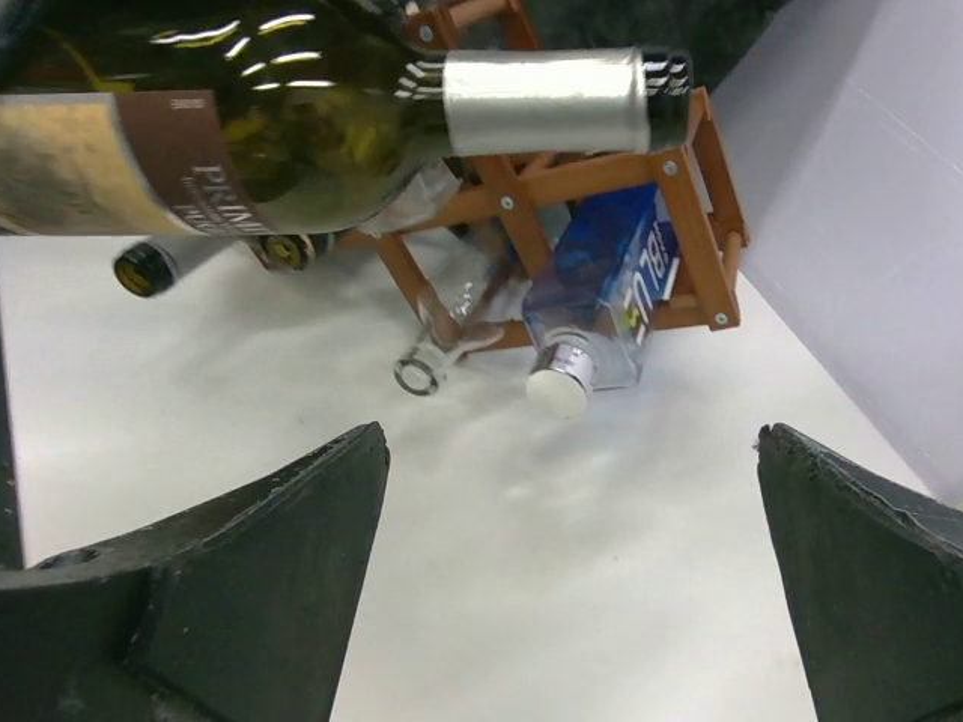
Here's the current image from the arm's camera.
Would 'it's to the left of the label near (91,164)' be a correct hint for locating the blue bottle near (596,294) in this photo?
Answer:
no
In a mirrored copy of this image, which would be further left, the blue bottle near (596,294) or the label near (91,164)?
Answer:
the blue bottle
